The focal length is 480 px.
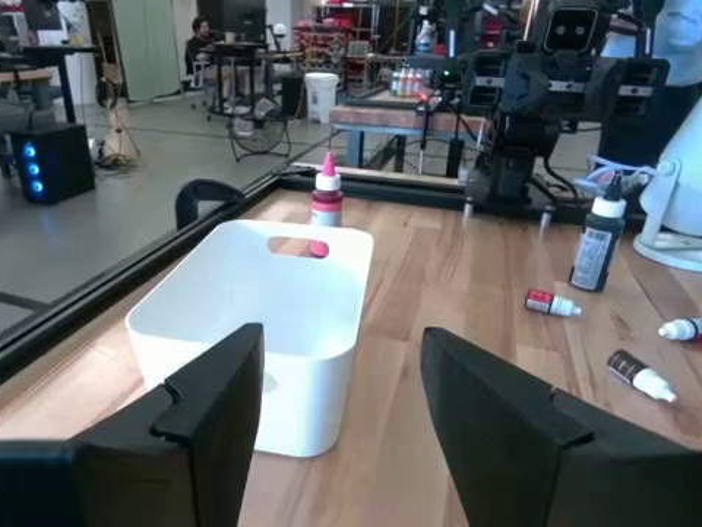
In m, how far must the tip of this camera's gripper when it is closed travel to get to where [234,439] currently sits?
0.040

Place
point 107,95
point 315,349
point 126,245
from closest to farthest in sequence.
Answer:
point 315,349, point 126,245, point 107,95

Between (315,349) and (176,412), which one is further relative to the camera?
(315,349)

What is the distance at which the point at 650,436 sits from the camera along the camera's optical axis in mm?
66

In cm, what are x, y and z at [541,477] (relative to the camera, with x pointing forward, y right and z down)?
(6.6, 2.6, 2.9)

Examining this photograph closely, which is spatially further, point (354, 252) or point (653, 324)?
point (653, 324)

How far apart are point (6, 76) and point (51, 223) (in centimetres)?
113.8

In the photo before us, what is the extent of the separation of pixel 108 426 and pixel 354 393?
0.303m

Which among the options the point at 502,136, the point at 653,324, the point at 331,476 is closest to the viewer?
the point at 331,476

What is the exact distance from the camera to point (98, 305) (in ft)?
1.378

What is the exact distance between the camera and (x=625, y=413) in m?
0.350

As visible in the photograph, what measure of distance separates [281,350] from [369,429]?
4.08 inches

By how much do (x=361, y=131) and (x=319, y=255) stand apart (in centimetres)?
143.2

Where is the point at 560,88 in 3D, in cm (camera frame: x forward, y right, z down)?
(51.8, 21.9, -18.4)

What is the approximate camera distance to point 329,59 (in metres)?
5.366

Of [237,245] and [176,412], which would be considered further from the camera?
[237,245]

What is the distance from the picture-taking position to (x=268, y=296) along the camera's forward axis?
0.394 meters

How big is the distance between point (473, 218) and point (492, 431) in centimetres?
65.9

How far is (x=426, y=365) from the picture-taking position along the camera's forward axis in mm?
108

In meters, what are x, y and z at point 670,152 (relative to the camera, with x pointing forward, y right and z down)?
(0.577, 0.366, -0.127)

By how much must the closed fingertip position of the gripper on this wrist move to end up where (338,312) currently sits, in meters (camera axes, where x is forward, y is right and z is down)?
(0.274, -0.011, 0.019)

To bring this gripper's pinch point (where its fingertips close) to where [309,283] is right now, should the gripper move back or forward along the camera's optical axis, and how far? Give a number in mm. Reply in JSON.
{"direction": "forward", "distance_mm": 279}

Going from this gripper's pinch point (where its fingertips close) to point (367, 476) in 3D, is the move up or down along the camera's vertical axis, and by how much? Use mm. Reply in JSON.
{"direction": "down", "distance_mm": 108}

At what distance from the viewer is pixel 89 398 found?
1.051 ft

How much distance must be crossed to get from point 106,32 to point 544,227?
582.6cm

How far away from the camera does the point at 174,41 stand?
567.4 cm

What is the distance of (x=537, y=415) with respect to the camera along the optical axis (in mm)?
69
